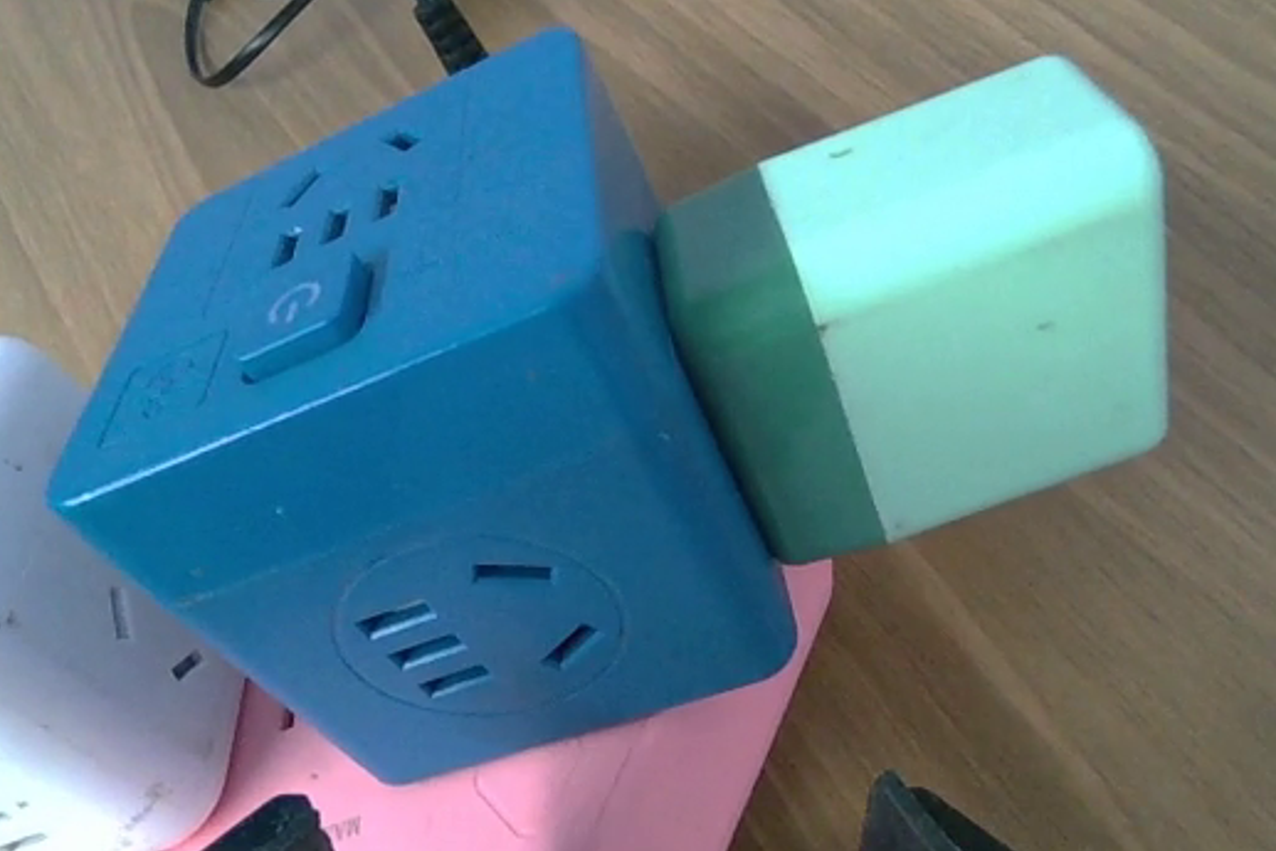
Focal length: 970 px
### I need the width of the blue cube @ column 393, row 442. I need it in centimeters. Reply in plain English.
In reality, the blue cube @ column 393, row 442 is 5.7 cm wide.

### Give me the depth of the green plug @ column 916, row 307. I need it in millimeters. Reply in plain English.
The green plug @ column 916, row 307 is at a depth of 88 mm.

